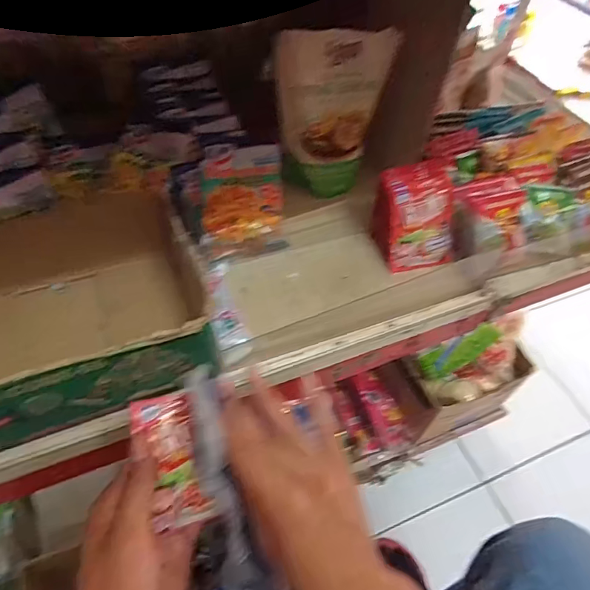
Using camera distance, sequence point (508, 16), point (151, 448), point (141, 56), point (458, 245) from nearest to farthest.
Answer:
point (151, 448) → point (458, 245) → point (141, 56) → point (508, 16)

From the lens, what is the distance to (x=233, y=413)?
1.045ft

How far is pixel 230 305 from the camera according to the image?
1.515ft

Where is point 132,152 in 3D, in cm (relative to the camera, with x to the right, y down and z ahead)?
(-19.5, -17.1, 55.3)

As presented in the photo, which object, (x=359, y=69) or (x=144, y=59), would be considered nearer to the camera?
(x=359, y=69)

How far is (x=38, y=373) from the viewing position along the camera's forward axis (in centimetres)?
32.4

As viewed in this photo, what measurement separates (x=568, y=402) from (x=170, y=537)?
0.967 metres

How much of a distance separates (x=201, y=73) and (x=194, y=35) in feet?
0.153

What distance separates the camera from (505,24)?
1.715 metres

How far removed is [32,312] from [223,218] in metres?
0.215

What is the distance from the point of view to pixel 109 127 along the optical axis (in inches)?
23.51

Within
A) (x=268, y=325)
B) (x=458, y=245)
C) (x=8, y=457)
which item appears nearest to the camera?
(x=8, y=457)

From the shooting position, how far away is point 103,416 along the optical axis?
15.33 inches

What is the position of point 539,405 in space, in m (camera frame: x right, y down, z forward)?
(0.542, 0.244, 1.027)

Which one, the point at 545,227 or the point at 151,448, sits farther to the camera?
the point at 545,227

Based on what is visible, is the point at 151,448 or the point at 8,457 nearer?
the point at 151,448

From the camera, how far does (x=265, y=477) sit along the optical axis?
299 millimetres

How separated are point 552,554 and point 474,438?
2.074 ft

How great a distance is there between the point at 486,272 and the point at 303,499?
0.322 m

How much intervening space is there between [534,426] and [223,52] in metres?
0.953

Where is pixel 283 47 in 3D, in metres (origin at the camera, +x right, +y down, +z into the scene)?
(-0.012, -0.259, 0.484)

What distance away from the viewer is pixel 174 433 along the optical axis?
0.317 m

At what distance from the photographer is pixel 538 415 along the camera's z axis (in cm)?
102.4
